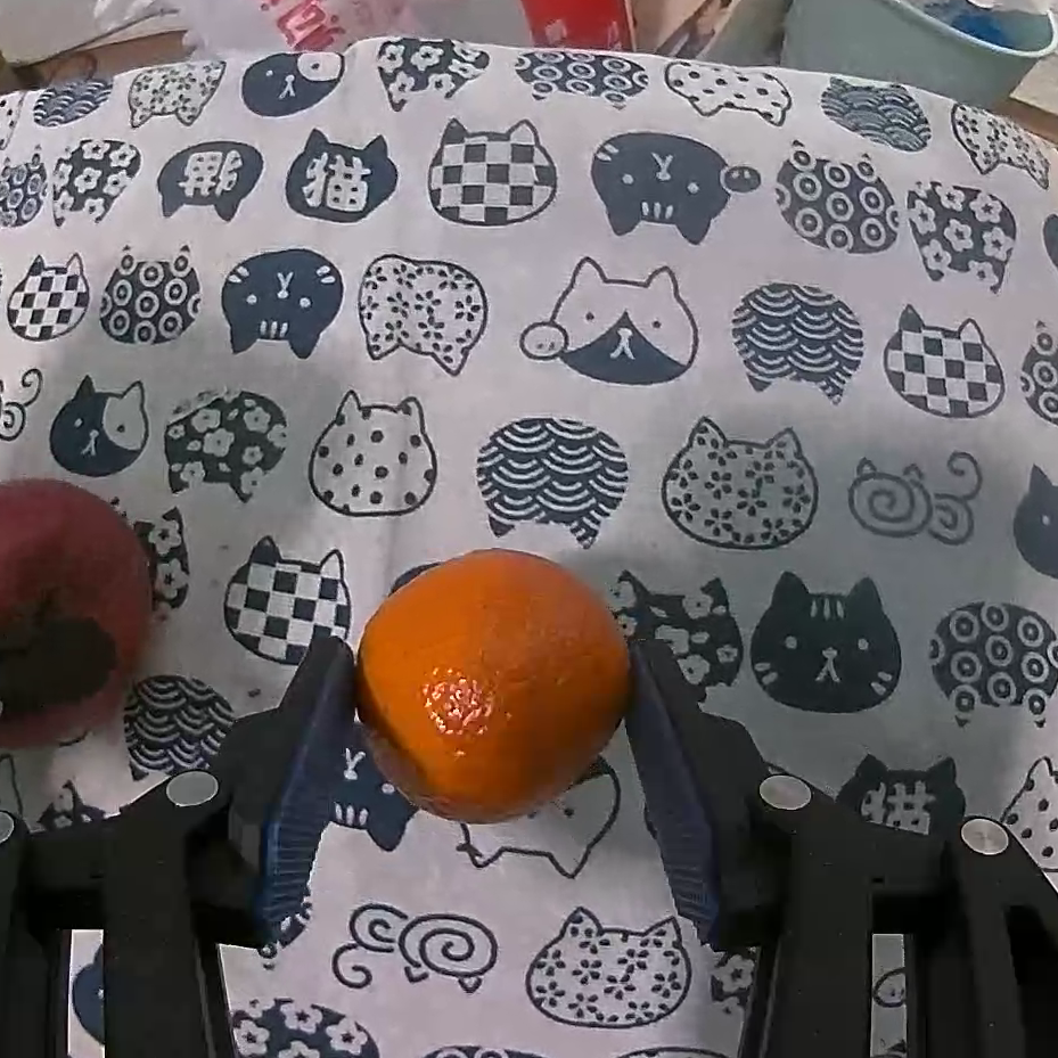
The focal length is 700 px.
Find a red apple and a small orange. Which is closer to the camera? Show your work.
Red apple: at (21, 550), depth: about 13.5 cm
Small orange: at (495, 679), depth: about 9.8 cm
Depths: 9.8 < 13.5
Closer to the camera: small orange
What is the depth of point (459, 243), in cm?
19.8
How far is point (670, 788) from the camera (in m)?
0.087
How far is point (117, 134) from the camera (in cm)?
21.3
